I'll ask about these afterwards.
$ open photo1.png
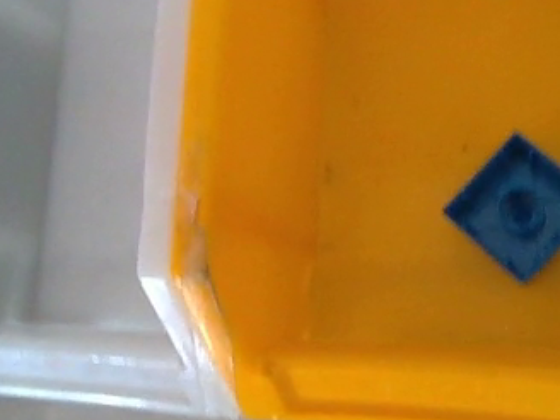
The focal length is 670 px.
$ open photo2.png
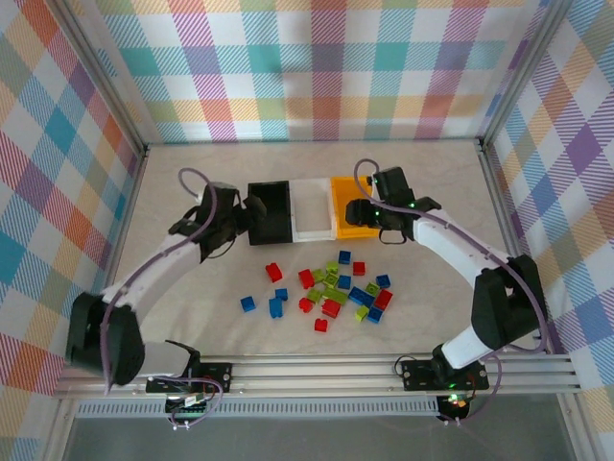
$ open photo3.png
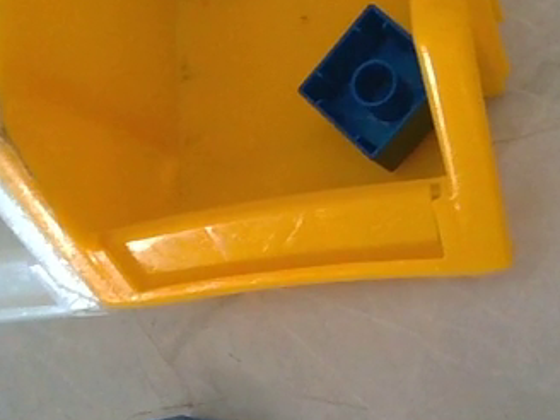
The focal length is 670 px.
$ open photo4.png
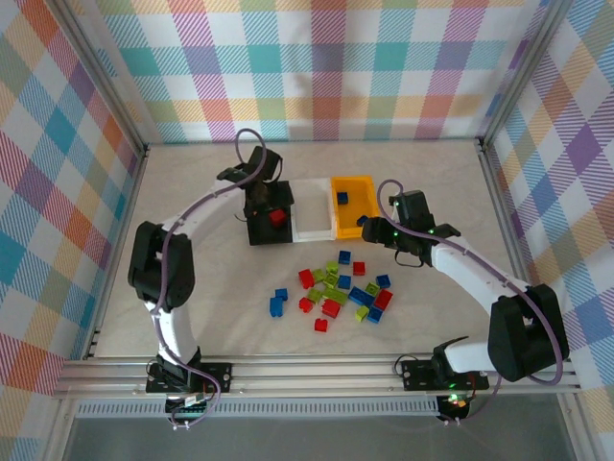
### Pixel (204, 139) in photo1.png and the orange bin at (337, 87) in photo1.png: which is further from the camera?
the orange bin at (337, 87) in photo1.png

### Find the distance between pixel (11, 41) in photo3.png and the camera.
~0.173 m

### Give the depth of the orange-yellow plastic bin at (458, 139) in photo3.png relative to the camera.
~0.136 m

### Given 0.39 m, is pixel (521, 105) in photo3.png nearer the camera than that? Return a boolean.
true

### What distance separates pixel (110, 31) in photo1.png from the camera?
~0.286 m

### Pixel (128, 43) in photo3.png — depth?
~0.216 m

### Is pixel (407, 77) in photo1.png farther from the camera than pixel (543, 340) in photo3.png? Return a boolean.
true

